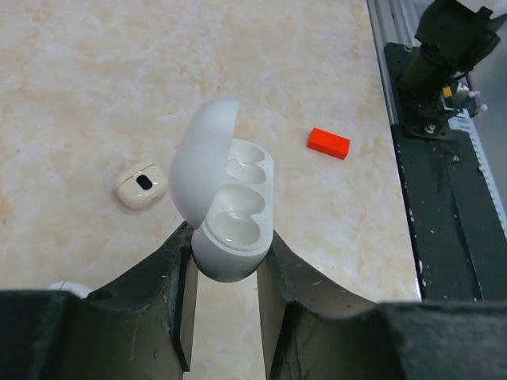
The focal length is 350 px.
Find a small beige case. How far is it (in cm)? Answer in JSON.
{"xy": [141, 186], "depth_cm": 35.9}
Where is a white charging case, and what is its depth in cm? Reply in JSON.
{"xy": [221, 172], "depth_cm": 10.3}
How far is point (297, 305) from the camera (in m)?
0.066
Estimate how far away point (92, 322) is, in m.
0.041
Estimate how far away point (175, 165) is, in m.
0.103
